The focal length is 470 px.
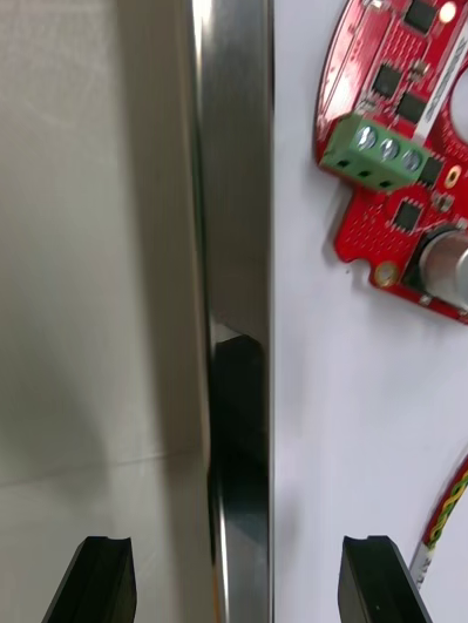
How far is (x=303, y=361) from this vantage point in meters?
0.12

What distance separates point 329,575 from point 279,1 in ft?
0.52

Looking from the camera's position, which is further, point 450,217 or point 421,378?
point 421,378

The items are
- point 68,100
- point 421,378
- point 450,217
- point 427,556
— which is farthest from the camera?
point 427,556

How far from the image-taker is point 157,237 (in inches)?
3.77

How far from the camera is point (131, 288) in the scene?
0.10m

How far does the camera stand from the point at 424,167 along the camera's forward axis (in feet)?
0.34

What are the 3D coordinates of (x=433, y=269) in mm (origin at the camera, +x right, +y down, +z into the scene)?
(45, -9, 104)

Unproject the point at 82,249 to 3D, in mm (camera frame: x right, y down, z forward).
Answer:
(-30, -12, 92)

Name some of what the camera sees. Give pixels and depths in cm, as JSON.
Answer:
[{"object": "red circuit board", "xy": [438, 149], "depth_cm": 10.4}]

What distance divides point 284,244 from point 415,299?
37mm

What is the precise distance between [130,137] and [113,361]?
1.83 inches

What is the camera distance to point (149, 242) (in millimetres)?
96

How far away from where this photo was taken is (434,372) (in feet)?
0.43

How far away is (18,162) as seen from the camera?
8.4 centimetres

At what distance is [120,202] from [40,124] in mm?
19

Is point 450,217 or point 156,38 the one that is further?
point 450,217

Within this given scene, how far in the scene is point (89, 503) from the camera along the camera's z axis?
0.11m
